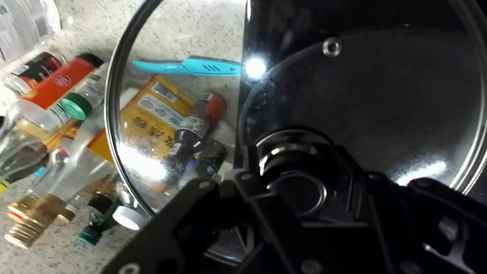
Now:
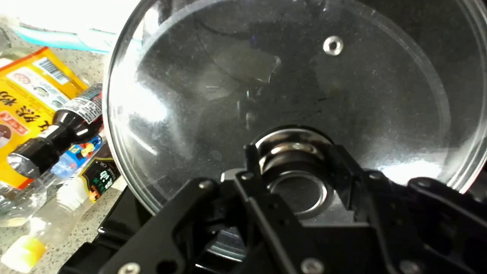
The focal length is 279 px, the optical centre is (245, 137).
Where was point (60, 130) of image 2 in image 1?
[182, 146]
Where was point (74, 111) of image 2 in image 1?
[190, 130]
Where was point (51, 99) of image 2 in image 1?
[168, 117]
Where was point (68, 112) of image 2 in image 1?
[186, 131]
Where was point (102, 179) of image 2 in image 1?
[208, 173]
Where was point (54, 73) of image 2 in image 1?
[166, 94]
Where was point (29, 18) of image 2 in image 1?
[143, 52]
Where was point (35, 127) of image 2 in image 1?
[162, 142]
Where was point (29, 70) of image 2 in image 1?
[149, 95]
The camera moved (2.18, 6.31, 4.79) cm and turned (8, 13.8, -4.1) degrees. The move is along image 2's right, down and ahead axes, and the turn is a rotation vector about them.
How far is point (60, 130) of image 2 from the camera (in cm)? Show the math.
In image 1: (182, 146)
Lens distortion: small
Corrected for the turn = (182, 146) rotated by (-8, -13.8, 4.1) degrees = (102, 181)
Disparity in y = 181 - 130 = 51 px
Pixels from centre = 181 - 137 = 44 px
Depth = (focal length × move down - pixels from centre × move ahead) / disparity = (279 × 6.31 - 44 × 4.79) / 51 = (1760.49 - 210.76) / 51 = 1549.73 / 51 = 30.4 cm
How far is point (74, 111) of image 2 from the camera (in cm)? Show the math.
In image 1: (190, 130)
Lens distortion: small
Corrected for the turn = (190, 130) rotated by (-8, -13.8, 4.1) degrees = (114, 163)
Disparity in y = 163 - 111 = 52 px
Pixels from centre = 163 - 137 = 26 px
Depth = (focal length × move down - pixels from centre × move ahead) / disparity = (279 × 6.31 - 26 × 4.79) / 52 = (1760.49 - 124.54) / 52 = 1635.95 / 52 = 31.5 cm
